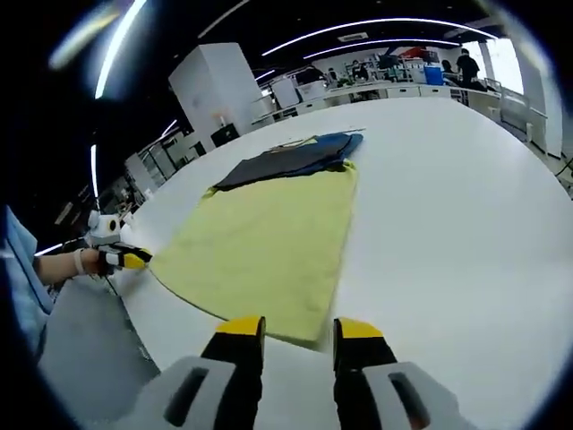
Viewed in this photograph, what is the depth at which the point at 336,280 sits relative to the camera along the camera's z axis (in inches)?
5.73

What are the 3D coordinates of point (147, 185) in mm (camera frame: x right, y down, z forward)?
(-4671, -1335, 4426)

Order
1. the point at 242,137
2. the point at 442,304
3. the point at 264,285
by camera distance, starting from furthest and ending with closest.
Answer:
1. the point at 242,137
2. the point at 264,285
3. the point at 442,304

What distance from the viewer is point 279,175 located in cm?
33.5

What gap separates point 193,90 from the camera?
6.842 feet

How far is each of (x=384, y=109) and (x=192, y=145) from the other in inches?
143.42

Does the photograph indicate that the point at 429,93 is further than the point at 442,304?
Yes

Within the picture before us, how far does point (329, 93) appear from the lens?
194.2cm

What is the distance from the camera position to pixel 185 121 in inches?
105.68

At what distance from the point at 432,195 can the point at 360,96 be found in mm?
4546

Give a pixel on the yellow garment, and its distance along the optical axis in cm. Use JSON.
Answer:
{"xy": [264, 242], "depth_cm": 21.4}

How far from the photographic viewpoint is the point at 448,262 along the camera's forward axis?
114 millimetres

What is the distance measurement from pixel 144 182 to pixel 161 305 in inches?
249.67

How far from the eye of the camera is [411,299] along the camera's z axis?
0.109 m

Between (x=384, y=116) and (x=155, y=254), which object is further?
(x=384, y=116)

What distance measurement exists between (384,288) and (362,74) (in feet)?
16.521

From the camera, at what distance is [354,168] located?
10.25 inches

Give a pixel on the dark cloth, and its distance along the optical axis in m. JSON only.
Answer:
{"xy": [286, 161], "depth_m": 0.363}

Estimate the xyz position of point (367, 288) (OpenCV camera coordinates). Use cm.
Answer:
(5.4, 4.6, 13.1)
